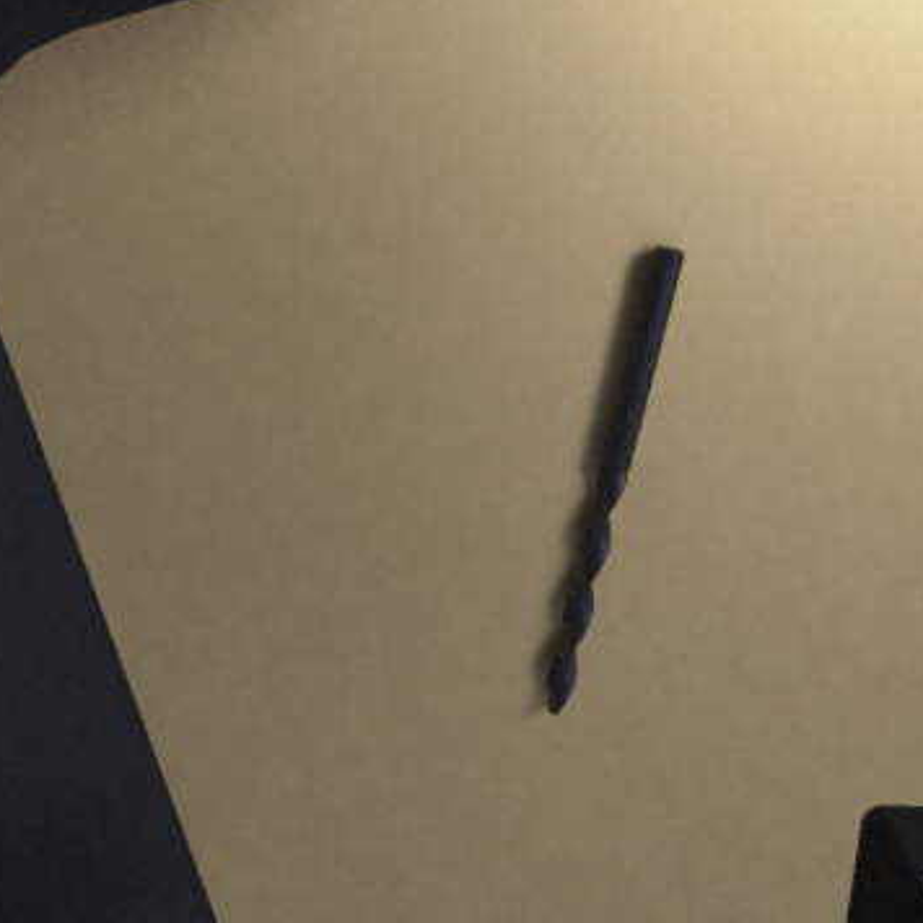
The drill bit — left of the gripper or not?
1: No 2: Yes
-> 1: No
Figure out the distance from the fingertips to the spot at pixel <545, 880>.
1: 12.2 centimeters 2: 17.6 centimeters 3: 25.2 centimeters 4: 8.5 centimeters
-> 4: 8.5 centimeters
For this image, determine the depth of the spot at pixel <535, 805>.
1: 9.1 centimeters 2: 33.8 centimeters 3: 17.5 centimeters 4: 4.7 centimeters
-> 3: 17.5 centimeters
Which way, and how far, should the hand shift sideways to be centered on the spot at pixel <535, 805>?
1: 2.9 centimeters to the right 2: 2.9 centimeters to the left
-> 1: 2.9 centimeters to the right
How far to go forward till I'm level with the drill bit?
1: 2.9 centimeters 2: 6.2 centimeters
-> 2: 6.2 centimeters
